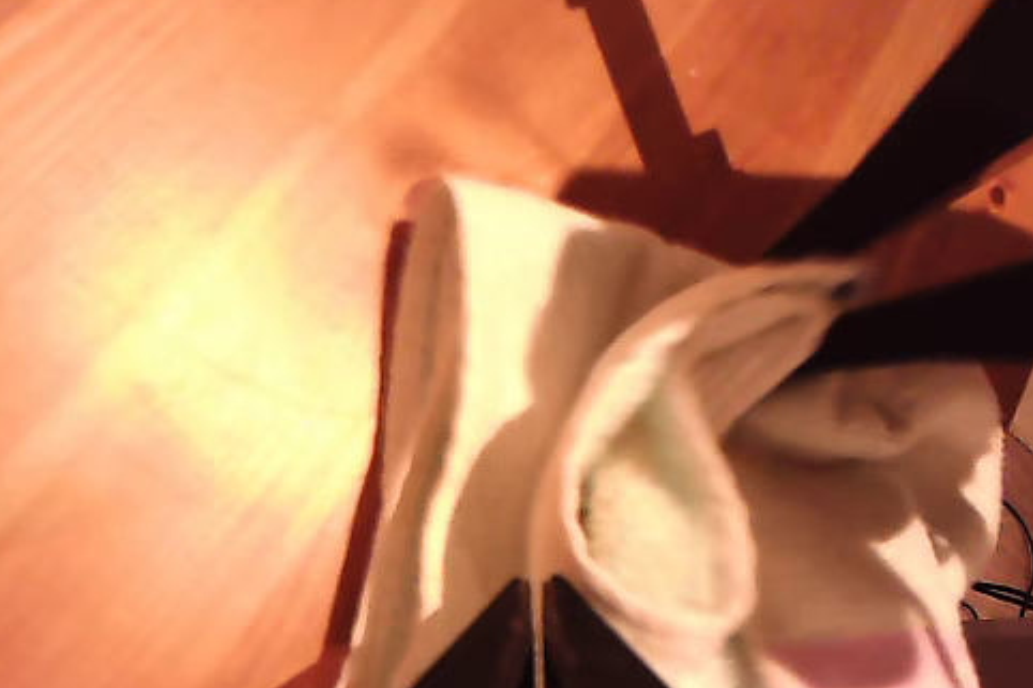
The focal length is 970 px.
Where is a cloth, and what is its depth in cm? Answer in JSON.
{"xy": [601, 423], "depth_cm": 13.9}
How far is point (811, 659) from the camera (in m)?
0.151
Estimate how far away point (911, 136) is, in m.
0.150
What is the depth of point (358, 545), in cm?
17.6
